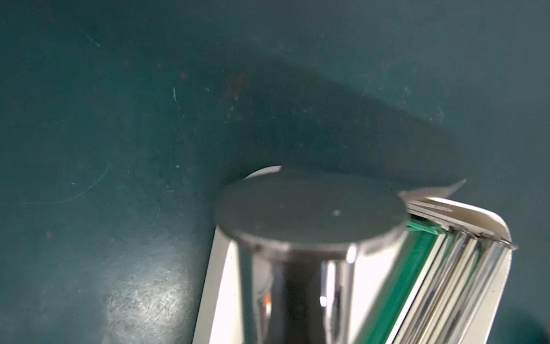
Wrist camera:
**Is the spot at pixel (462, 214) nearer the camera than the spot at pixel (392, 291), or is it the reverse?**
the spot at pixel (462, 214)

**the spot at pixel (269, 60) vs the spot at pixel (473, 112), which is further away**
the spot at pixel (473, 112)

**Which of these is closer to the viewer: the spot at pixel (191, 268) or the spot at pixel (516, 313)?**
the spot at pixel (191, 268)

**Distance between the spot at pixel (191, 268) and the spot at pixel (211, 253) please**
about 0.018 meters

